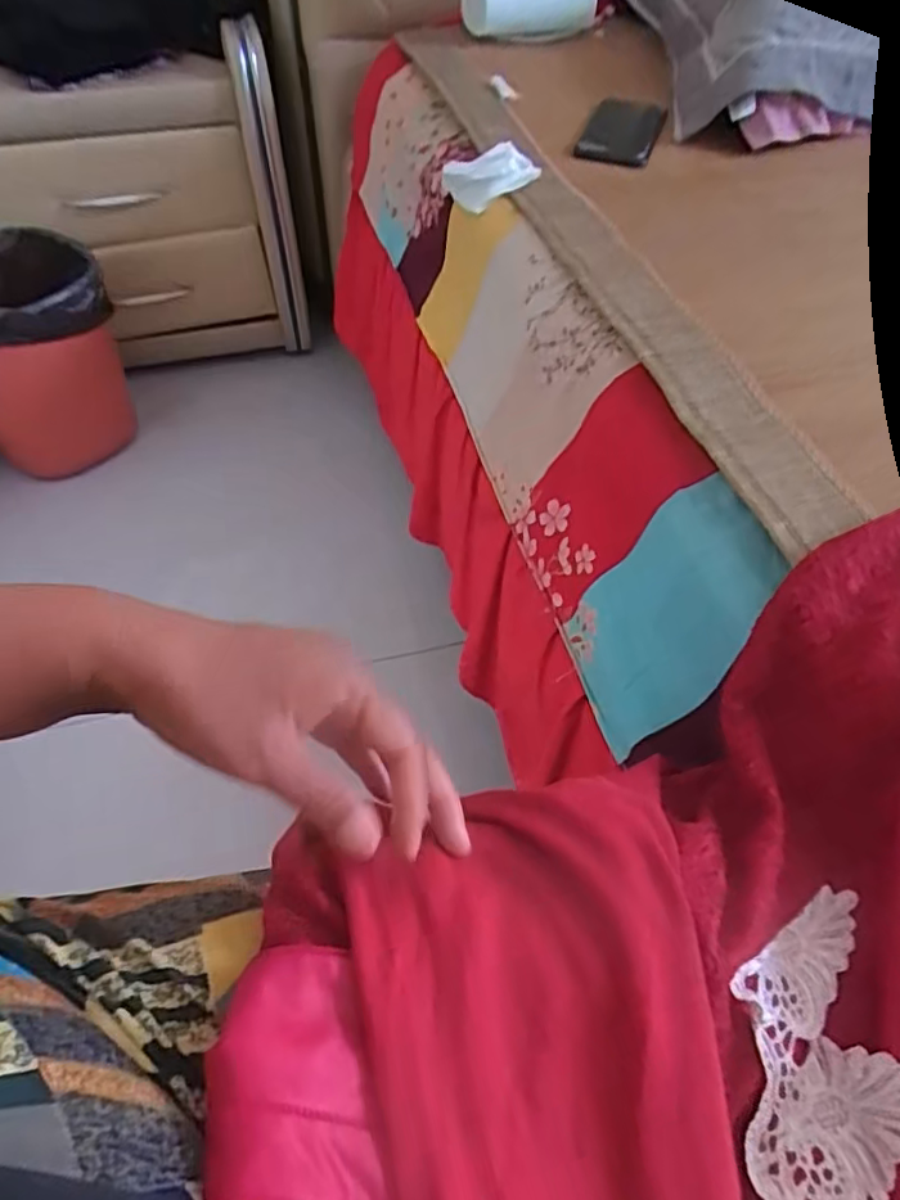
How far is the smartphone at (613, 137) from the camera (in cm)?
76.4
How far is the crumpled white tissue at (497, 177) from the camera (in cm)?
72.7
